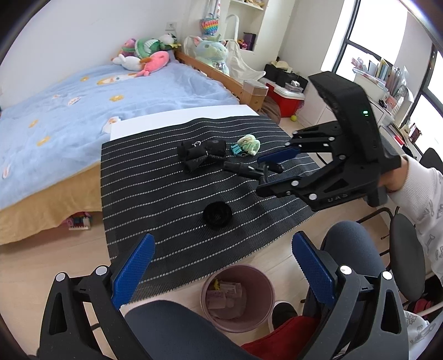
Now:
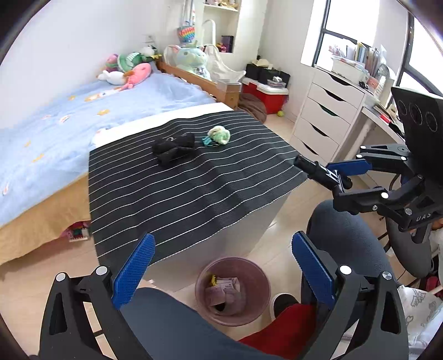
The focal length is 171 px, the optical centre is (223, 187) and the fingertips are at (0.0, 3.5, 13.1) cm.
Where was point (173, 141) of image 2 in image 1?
[203, 148]
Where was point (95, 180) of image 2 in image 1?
[110, 179]
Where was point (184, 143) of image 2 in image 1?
[215, 151]
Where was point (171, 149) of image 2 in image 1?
[201, 156]
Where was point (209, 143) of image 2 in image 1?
[239, 152]
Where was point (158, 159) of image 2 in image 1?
[184, 164]
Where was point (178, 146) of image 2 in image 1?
[208, 154]
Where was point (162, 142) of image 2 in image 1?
[191, 147]
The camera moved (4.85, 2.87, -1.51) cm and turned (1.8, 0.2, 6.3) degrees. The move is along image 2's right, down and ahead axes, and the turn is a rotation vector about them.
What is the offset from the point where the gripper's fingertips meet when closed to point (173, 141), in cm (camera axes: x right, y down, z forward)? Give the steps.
Same point in image 1: (203, 148)
Lens distortion: too large to triangulate
Estimated depth ≈ 27.8 cm
Right of the camera ≈ -8.6 cm
Down from the camera ≈ -7.9 cm
Offset = (right, down, depth) - fingertips = (-8.6, -7.9, 27.8) - (0.0, 3.5, 13.1) = (-8.6, -11.4, 14.7) cm
Between the fingers? no
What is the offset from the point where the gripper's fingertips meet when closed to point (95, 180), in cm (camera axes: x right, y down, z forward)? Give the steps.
Same point in image 1: (110, 179)
Lens distortion: too large to triangulate
Estimated depth ≈ 24.8 cm
Right of the camera ≈ -23.5 cm
Down from the camera ≈ -1.4 cm
Offset = (right, down, depth) - fingertips = (-23.5, -1.4, 24.8) - (0.0, 3.5, 13.1) = (-23.5, -4.9, 11.7) cm
Between the fingers? no
